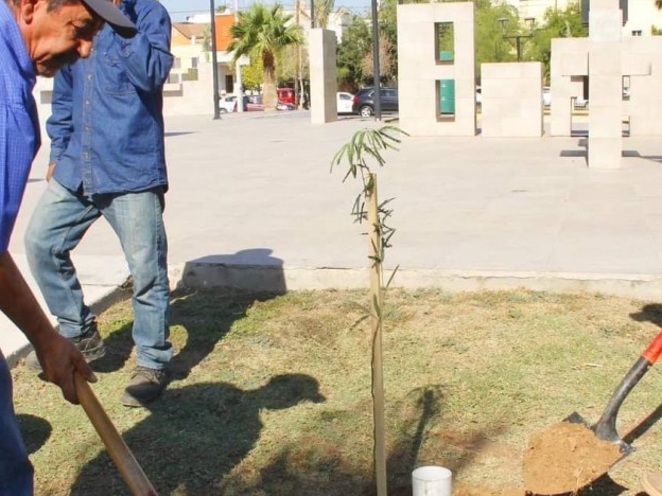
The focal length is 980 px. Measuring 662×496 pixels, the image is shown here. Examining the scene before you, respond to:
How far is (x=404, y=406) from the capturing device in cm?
422

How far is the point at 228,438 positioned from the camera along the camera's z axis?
395 centimetres

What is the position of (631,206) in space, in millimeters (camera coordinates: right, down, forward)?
(2764, -384, 9075)

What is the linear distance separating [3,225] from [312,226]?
6134mm

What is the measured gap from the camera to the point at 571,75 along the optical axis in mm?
15935

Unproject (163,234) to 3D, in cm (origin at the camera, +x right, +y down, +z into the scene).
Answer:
(-77, -6, 451)

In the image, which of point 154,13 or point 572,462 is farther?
point 154,13

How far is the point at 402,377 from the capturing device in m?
4.57

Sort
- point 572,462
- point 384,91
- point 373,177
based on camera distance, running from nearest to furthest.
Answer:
point 373,177
point 572,462
point 384,91

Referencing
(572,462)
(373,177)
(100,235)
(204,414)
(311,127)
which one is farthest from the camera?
(311,127)

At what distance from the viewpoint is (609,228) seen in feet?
25.5

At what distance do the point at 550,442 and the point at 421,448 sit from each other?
22.2 inches

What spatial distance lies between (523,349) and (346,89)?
53.5 meters

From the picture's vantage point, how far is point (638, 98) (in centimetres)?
1961

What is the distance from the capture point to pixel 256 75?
207 ft

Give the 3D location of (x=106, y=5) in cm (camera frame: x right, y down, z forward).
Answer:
(-53, -57, 233)

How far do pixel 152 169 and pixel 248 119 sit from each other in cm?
2737

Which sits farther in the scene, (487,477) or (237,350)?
(237,350)

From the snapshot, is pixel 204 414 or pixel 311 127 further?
pixel 311 127

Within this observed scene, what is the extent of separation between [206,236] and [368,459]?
4430 mm

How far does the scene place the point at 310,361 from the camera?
4849mm

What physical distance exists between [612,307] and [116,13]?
13.0 ft

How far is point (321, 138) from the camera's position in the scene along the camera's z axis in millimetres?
19981
